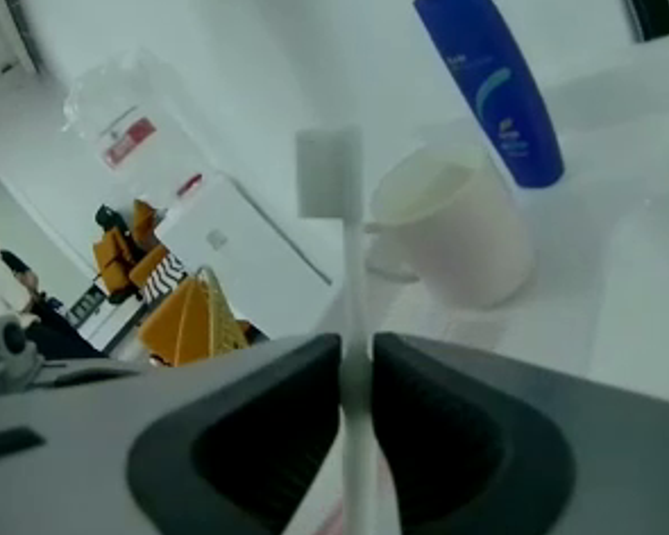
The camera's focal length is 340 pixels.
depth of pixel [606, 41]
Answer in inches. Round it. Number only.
8

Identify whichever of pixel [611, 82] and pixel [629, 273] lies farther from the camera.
pixel [611, 82]

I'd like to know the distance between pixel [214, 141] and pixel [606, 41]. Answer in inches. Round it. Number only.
37

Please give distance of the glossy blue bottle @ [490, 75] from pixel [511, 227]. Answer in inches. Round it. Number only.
4

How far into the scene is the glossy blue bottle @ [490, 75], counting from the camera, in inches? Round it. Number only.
8

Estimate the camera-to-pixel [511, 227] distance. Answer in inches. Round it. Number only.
8

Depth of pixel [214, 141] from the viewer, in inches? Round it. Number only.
36

